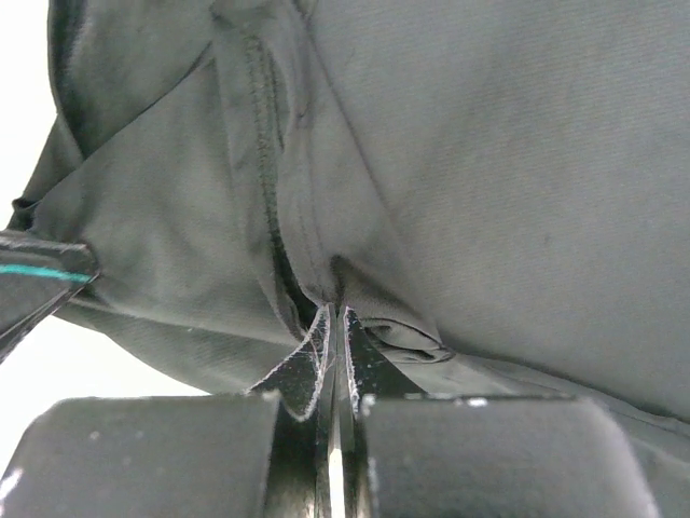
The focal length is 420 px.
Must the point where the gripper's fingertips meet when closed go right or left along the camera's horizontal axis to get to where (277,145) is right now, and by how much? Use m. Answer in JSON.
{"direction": "left", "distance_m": 0.022}

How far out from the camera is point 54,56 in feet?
0.491

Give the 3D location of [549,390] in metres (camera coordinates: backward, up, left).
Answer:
(-0.189, -0.059, -0.093)

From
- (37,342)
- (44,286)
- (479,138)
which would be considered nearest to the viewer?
(44,286)

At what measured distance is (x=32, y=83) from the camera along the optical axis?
0.155m

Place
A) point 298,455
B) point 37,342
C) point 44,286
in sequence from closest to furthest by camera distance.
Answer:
point 298,455 → point 44,286 → point 37,342

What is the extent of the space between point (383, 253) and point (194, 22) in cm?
10.9

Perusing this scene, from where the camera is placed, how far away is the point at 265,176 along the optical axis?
0.158 metres

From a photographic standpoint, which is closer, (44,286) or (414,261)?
(44,286)

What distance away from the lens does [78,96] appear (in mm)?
154

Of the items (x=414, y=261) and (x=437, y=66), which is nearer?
(x=437, y=66)

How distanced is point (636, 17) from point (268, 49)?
13.3cm

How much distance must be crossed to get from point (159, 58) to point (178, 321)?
0.100 m

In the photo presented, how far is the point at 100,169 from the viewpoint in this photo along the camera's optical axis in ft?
0.510

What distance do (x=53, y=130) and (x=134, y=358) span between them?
0.327 ft

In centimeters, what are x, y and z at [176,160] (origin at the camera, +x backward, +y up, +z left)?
(-15.8, 3.7, 6.3)

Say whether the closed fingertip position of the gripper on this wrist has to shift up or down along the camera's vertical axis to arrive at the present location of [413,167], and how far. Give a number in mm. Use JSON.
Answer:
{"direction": "up", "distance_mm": 57}

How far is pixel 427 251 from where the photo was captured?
17.5 cm

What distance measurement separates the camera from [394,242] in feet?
0.555

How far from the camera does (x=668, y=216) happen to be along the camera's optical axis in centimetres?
17.3

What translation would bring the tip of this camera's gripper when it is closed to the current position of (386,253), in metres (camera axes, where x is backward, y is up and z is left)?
(-0.020, 0.024, -0.019)

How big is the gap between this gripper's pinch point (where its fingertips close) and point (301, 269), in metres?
0.026

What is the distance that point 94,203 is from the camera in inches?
6.17

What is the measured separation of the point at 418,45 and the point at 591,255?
4.38 inches

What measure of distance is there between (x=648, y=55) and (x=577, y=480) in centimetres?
18.3

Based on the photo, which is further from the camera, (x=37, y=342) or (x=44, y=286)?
(x=37, y=342)

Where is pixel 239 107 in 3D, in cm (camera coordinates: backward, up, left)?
(-15.2, 5.5, 3.7)
